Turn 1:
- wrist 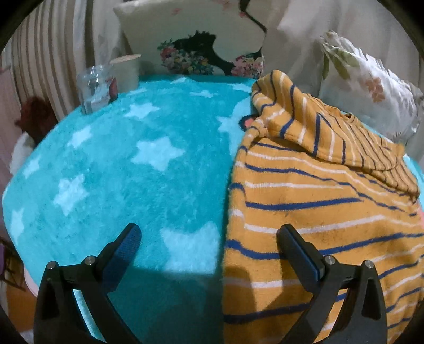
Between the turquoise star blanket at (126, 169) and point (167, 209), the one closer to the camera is point (167, 209).
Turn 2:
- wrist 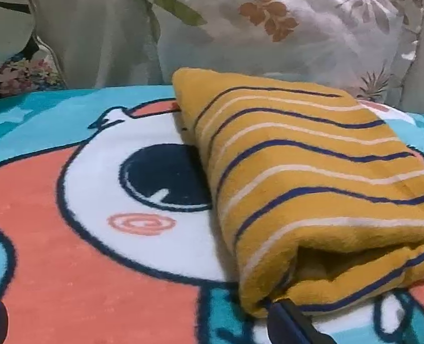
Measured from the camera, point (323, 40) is 0.413 metres away.
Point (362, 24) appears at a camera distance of 0.403 metres.
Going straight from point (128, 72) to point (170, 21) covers 0.122 metres.
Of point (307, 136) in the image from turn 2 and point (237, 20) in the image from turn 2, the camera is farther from point (237, 20) in the image from turn 2.
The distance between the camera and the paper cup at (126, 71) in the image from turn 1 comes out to 0.266 metres.
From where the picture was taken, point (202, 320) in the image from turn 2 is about 0.160 metres away.
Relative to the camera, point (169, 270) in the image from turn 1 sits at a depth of 0.096 metres.
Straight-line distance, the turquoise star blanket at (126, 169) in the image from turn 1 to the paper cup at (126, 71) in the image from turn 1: 0.271 metres.
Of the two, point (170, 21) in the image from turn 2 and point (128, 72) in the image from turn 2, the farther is point (128, 72) in the image from turn 2.
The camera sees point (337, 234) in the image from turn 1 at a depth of 0.090 metres.
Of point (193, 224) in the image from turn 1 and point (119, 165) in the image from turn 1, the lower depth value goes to point (193, 224) in the image from turn 1.
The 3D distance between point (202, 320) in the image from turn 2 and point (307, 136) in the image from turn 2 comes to 0.140 metres.
